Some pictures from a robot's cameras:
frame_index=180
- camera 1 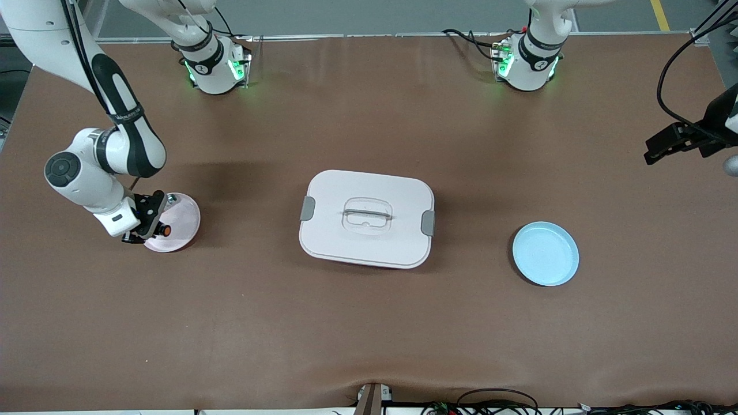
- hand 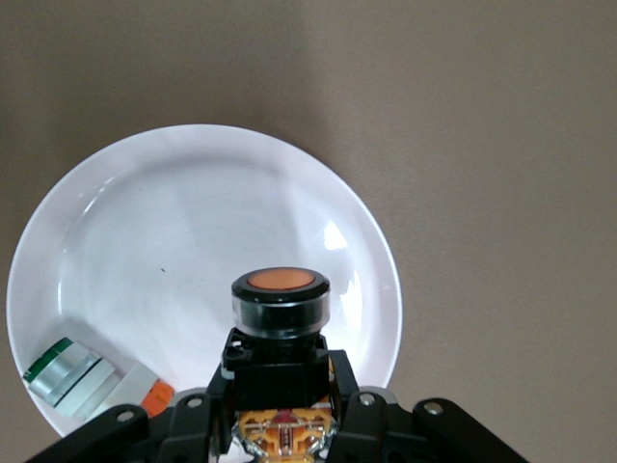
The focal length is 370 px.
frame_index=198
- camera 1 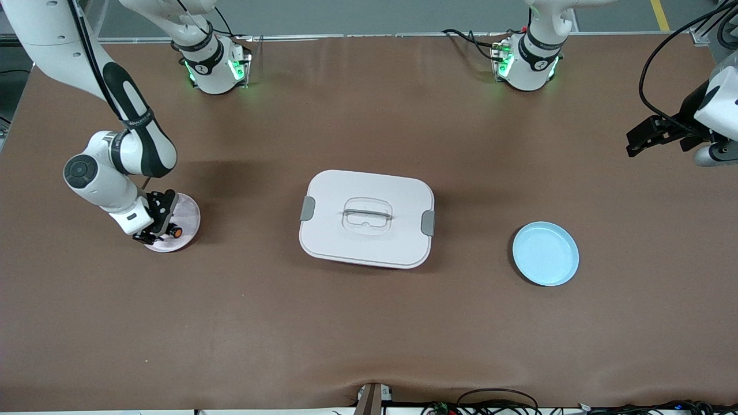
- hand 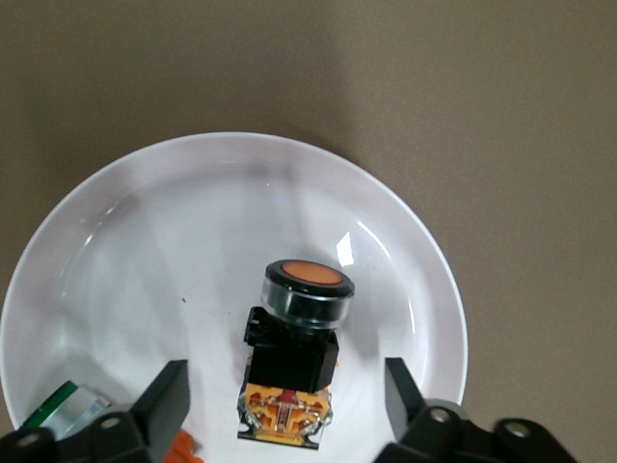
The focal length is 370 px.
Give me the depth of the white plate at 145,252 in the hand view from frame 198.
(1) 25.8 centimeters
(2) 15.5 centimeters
(2)

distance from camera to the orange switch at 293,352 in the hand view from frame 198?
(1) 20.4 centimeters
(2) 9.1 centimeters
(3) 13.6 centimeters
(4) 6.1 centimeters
(3)

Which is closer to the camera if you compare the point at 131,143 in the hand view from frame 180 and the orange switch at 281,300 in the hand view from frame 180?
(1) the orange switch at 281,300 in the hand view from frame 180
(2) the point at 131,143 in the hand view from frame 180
(1)

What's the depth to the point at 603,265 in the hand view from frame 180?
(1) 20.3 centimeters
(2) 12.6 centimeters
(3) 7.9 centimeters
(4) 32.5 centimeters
(1)

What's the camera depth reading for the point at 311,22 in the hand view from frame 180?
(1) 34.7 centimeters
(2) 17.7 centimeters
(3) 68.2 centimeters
(2)

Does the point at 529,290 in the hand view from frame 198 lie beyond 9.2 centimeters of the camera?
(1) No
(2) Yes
(2)

